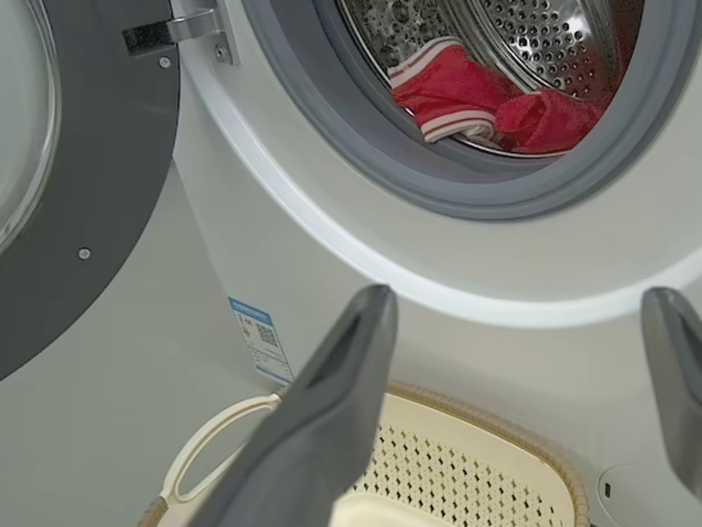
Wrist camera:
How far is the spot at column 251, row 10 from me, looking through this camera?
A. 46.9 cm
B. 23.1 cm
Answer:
A. 46.9 cm
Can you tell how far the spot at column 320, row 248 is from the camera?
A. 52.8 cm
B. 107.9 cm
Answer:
A. 52.8 cm
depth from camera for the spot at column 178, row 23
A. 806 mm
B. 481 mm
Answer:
B. 481 mm
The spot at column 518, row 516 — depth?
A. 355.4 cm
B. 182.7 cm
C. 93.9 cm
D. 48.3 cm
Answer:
D. 48.3 cm
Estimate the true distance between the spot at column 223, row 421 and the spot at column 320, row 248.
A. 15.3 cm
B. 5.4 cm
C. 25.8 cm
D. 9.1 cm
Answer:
A. 15.3 cm
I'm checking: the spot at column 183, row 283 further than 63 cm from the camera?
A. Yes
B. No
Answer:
A. Yes
